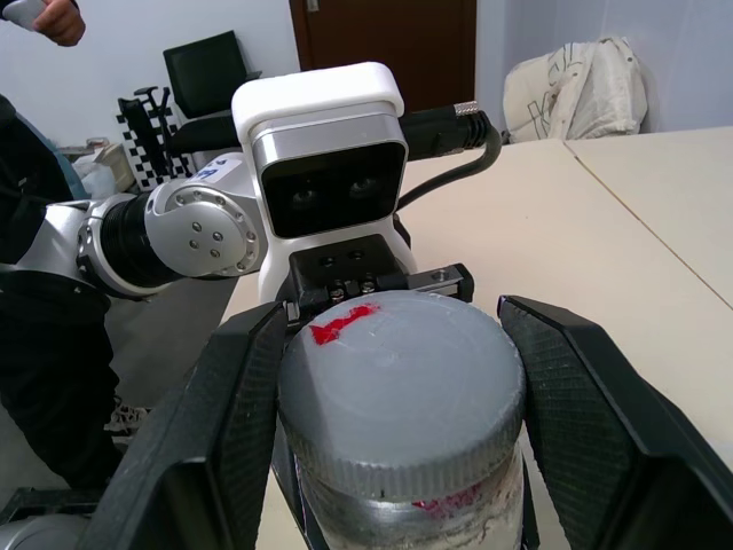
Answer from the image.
Input: Width of the lid located at (401, 389) please. Answer in inches.
Output: roughly 1.8 in
